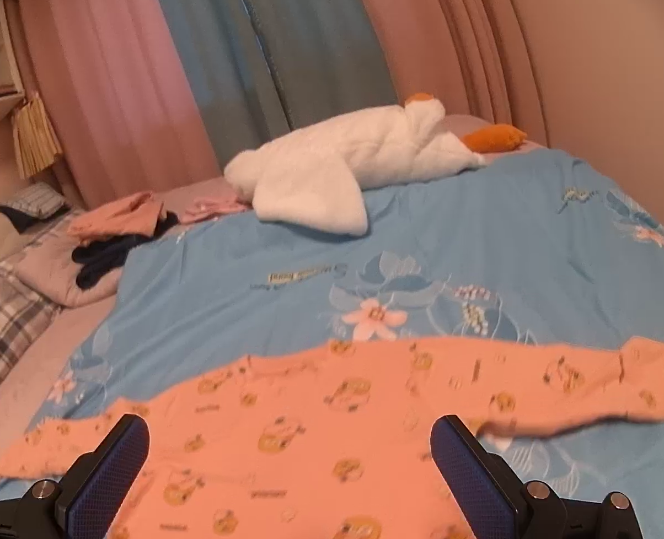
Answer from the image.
### Can you tell how far the spot at pixel (485, 396) is from the camera, in cm?
About 28.3 centimeters

### what is distance between the spot at pixel (36, 185) and the spot at pixel (395, 373)
(in cm)
About 181.2 centimeters

### Where along the depth axis is the spot at pixel (465, 529), counting from the camera, in cm?
About 18.0 centimeters

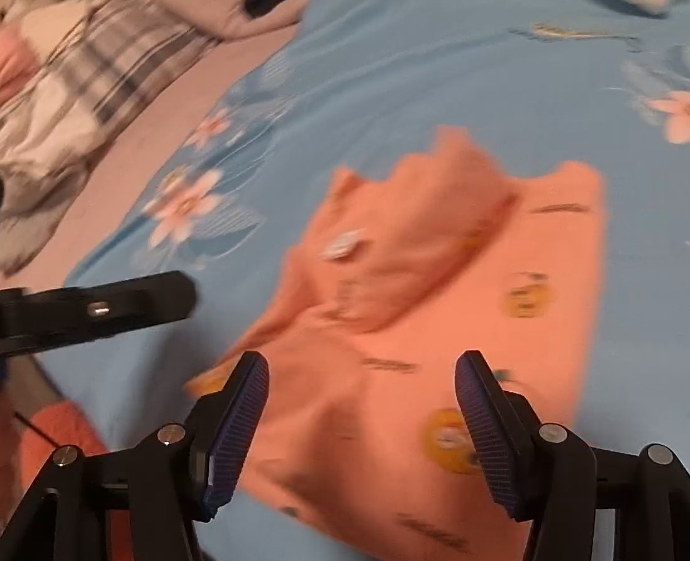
### Can you tell how far the spot at pixel (553, 147) is from the camera, in cm?
About 25.7 centimeters

### what is distance between the spot at pixel (174, 144) and the spot at pixel (270, 105)
(in cm)
About 17.5 centimeters

### Where along the depth axis is the spot at pixel (487, 456), counting from the camera, in cm?
About 8.3 centimeters

